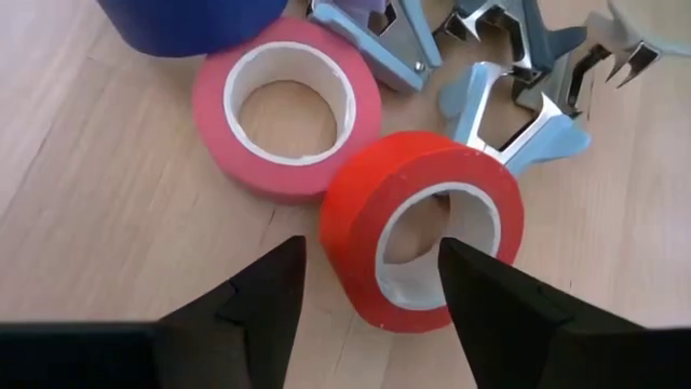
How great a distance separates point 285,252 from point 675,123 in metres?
0.207

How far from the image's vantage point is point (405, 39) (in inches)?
5.31

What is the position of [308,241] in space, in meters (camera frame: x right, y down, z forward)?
(-0.013, 0.017, 0.131)

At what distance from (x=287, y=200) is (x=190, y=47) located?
0.185 feet

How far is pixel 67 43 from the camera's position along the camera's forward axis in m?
0.125

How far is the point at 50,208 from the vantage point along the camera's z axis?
115 mm

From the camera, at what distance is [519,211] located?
108 millimetres

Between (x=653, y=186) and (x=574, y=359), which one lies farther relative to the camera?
(x=653, y=186)

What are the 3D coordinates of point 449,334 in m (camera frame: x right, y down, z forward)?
(0.041, 0.054, 0.136)

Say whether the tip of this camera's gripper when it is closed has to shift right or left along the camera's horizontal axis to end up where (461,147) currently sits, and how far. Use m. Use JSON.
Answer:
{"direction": "right", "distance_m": 0.022}

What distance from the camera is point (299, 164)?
0.365 ft

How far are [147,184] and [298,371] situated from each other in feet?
0.277

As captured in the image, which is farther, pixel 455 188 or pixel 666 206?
pixel 666 206

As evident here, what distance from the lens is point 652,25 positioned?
18.3cm

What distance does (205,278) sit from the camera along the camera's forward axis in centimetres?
12.1

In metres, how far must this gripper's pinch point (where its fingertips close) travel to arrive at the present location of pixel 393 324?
0.022

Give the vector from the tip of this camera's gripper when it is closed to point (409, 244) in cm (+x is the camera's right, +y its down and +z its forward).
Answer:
(1.5, 0.1, 2.9)

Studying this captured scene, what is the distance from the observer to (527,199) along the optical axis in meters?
0.152

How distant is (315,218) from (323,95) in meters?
0.048

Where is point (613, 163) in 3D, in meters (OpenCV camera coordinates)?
(0.128, -0.015, 0.164)

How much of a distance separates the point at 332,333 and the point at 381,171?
0.217 ft

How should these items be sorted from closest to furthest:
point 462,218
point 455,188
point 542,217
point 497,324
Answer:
point 497,324, point 455,188, point 462,218, point 542,217

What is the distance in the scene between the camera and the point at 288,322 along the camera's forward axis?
86mm

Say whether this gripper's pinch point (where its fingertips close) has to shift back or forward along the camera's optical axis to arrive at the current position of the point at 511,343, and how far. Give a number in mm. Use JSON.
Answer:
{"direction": "back", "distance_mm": 40}

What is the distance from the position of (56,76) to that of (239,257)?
0.091m

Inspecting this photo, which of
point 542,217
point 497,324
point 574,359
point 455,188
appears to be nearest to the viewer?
point 574,359

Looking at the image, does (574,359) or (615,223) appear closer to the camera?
(574,359)
